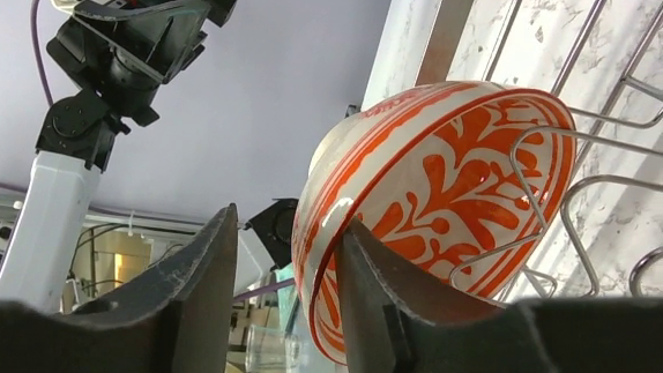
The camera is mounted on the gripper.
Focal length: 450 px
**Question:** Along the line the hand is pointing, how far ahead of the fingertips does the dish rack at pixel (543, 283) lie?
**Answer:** 3.1 cm

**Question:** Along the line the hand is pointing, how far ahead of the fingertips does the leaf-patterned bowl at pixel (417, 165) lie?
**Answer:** 2.6 cm

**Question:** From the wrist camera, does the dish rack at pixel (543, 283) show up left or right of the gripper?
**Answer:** right

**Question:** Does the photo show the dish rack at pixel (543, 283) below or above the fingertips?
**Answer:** below

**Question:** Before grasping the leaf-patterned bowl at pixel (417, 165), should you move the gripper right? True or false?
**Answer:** true

